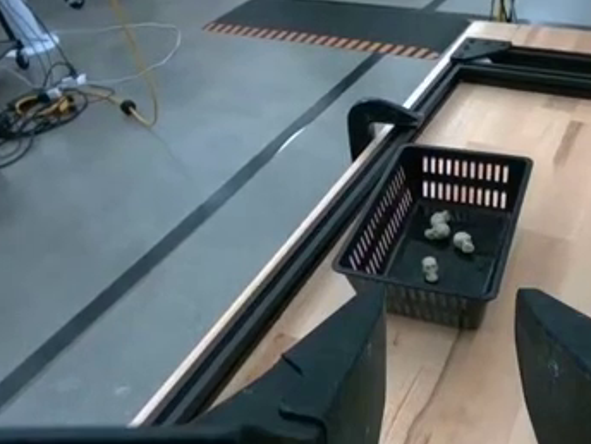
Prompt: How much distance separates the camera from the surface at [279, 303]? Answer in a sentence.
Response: The camera depth at the surface at [279, 303] is 0.42 m.

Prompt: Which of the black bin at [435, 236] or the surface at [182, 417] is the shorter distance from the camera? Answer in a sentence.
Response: Of the black bin at [435, 236] and the surface at [182, 417], the one in front from the camera's view is the surface at [182, 417].

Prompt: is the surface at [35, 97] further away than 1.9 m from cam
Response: Yes.

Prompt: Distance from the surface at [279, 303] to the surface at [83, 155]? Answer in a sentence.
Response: The distance of the surface at [83, 155] from the surface at [279, 303] is about 2.17 m.

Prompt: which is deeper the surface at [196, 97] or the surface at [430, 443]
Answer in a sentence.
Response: In terms of distance to the camera, between the surface at [196, 97] and the surface at [430, 443] the larger belongs to the surface at [196, 97].

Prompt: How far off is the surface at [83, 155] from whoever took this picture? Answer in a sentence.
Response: The surface at [83, 155] lies at roughly 2.41 m from the camera.

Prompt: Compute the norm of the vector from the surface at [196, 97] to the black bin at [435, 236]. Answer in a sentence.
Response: The vector from the surface at [196, 97] to the black bin at [435, 236] has a length of 2.34 m.

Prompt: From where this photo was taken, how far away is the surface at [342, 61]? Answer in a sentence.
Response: The surface at [342, 61] has a depth from the camera of 2.65 m.

